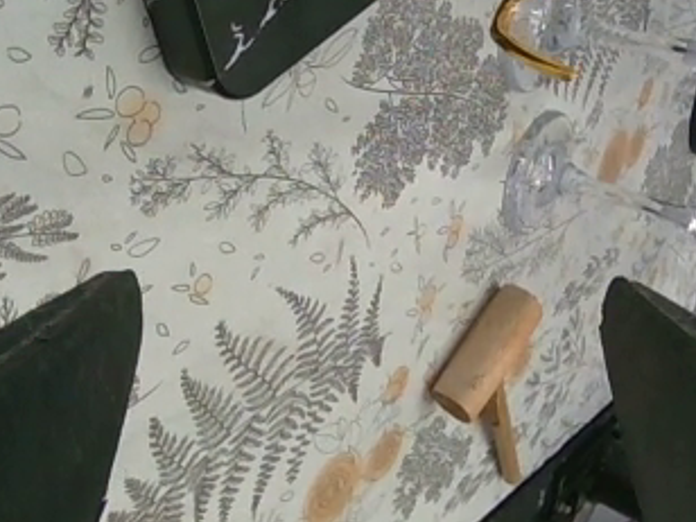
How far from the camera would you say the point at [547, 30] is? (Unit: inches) 15.7
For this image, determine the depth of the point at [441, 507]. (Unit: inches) 20.9
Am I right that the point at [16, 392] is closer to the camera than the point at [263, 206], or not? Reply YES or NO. YES
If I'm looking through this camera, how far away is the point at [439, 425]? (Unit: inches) 19.1
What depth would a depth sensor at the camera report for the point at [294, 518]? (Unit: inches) 15.4
